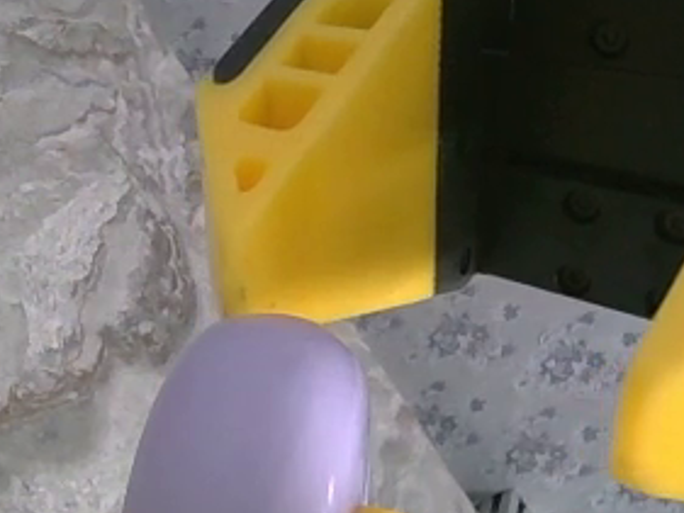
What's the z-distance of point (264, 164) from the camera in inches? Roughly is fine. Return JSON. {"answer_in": 5}
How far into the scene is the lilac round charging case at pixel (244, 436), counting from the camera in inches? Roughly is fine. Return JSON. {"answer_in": 3}
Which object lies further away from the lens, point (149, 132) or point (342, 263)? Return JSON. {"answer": "point (149, 132)"}
